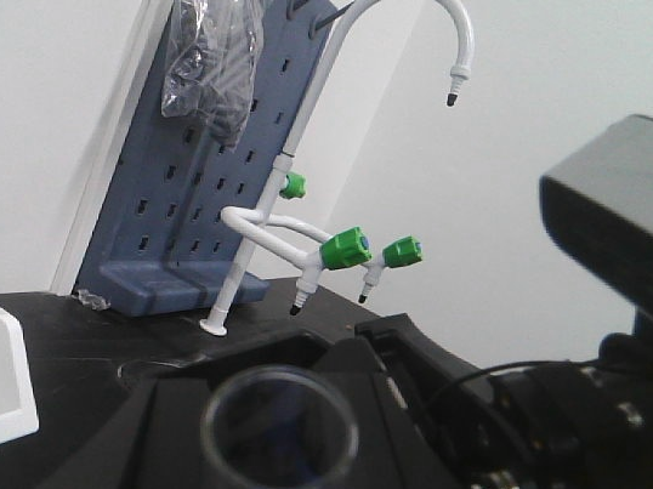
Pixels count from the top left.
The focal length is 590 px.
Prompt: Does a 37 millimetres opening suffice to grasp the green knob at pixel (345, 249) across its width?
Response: No.

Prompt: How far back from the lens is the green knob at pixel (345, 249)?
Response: Estimated at 662 millimetres.

